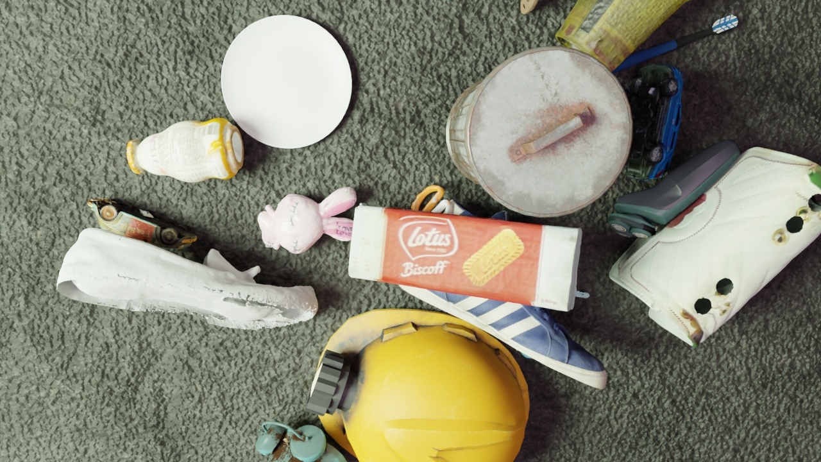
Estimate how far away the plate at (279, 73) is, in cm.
61.8
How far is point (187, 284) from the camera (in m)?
0.56
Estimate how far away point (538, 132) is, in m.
0.47
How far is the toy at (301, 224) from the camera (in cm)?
62.7
